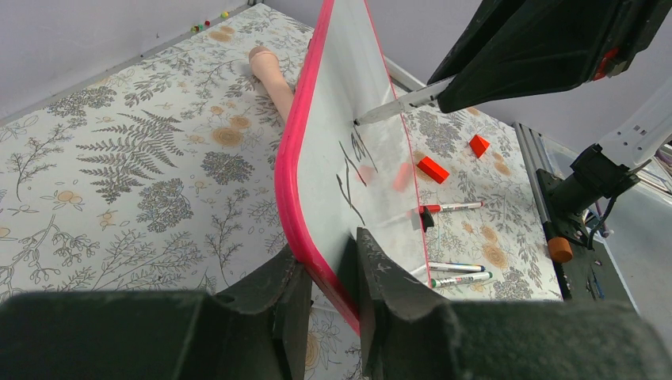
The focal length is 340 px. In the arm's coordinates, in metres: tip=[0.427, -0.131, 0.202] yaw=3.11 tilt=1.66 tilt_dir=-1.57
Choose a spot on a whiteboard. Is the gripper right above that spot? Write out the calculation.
Whiteboard: pixel (346, 186)
Where the gripper would land: (332, 236)
Offset right in the picture: about 0.003 m
Offset up in the picture: about 0.022 m
Picture right, in the arm's axes = (cos(yaw), sin(yaw)) = (cos(3.11), sin(3.11)) = (-1.000, 0.032)
Picture up, in the arm's axes = (-sin(yaw), cos(yaw)) = (-0.032, -1.000)
Move = offset right * picture right + offset up * picture up = 0.003 * (-1.000, 0.032) + 0.022 * (-0.032, -1.000) = (-0.004, -0.022) m
New position = tip + move = (0.427, -0.131) + (-0.004, -0.022) = (0.423, -0.153) m
Length of the move = sqrt((-0.004)^2 + (-0.022)^2) = 0.022 m
Lined up (within 0.02 m)? 0.022 >= 0.02, so no
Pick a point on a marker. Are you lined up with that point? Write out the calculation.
Marker: pixel (465, 279)
Where the gripper would land: (332, 236)
Offset right in the picture: about 0.238 m
Offset up in the picture: about 0.136 m (measured in the arm's xy plane; from this camera angle, the point appears below the landing spot)
Picture right, in the arm's axes = (cos(yaw), sin(yaw)) = (cos(3.11), sin(3.11)) = (-1.000, 0.032)
Picture up, in the arm's axes = (-sin(yaw), cos(yaw)) = (-0.032, -1.000)
Move = offset right * picture right + offset up * picture up = 0.238 * (-1.000, 0.032) + 0.136 * (-0.032, -1.000) = (-0.242, -0.128) m
New position = tip + move = (0.427, -0.131) + (-0.242, -0.128) = (0.185, -0.259) m
Length of the move = sqrt((-0.242)^2 + (-0.128)^2) = 0.274 m
Lined up (within 0.02 m)? 0.274 >= 0.02, so no
